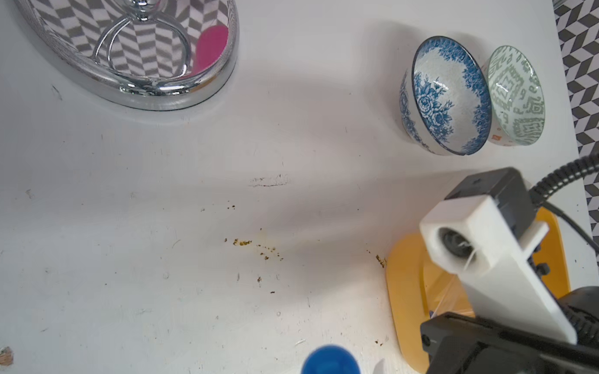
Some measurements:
Q: How far is the spot at pixel x=361, y=152 beyond the spot at pixel x=249, y=162 as seen from the camera? No need to be exact.
A: By about 0.06 meters.
Q: how much farther is the spot at pixel x=471, y=27 compared to the spot at pixel x=313, y=120
No need to be exact.
A: Looks like 0.16 meters.
Q: closest to cam between the spot at pixel x=217, y=9 and the spot at pixel x=594, y=7?
A: Closer: the spot at pixel x=217, y=9
Q: What's the distance to the spot at pixel x=496, y=276 from the camera position? No need to be exact.
A: It's about 0.14 meters away.
Q: How far do you reckon the spot at pixel x=594, y=7 is from the spot at pixel x=471, y=27? No need to be exact.
A: Approximately 0.31 meters.
Q: Could you tell me how far apart the spot at pixel x=217, y=9 and the spot at pixel x=313, y=120 really are? No need to be exact.
A: 0.12 meters or so.
